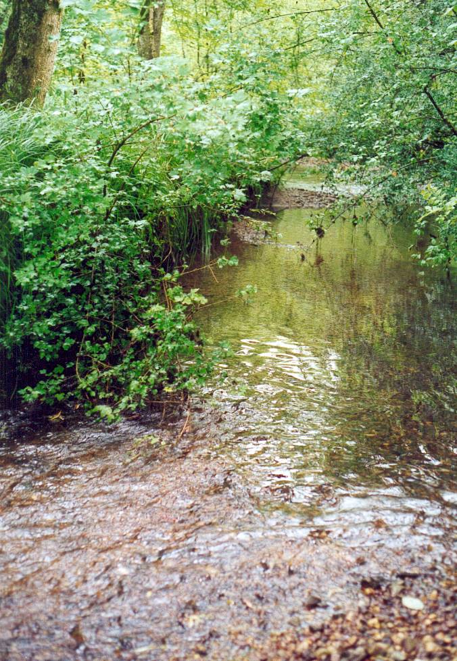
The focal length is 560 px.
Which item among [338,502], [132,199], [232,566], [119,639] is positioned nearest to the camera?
[119,639]

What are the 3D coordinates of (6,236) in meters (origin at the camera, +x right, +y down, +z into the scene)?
(-1.74, -0.74, 4.40)

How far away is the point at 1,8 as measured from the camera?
9.06m

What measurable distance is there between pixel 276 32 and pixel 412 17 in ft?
8.81

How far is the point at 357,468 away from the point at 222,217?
7.24 m

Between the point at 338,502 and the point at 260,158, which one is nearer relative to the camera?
the point at 338,502

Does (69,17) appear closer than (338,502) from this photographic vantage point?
No

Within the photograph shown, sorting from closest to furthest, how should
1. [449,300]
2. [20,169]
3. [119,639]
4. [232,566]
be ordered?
[119,639], [232,566], [20,169], [449,300]

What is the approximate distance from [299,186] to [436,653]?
1776 centimetres

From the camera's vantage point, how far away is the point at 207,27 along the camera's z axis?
4.41 meters

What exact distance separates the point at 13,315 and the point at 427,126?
222 inches

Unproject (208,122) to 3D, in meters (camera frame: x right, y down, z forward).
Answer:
(-0.13, -1.40, 3.79)

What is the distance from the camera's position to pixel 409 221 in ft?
50.4

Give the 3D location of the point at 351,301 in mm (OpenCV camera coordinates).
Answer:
(1732, -415, 7949)

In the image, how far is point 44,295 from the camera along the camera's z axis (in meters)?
4.38

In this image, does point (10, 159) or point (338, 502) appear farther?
point (10, 159)

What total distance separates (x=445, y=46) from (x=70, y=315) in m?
5.50

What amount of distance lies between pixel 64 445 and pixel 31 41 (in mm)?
4190

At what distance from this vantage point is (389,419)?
438 cm

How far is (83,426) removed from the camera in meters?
4.25

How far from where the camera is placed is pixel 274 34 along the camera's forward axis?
9328 millimetres

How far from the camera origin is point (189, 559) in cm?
283

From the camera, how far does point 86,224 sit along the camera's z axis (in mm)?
4180
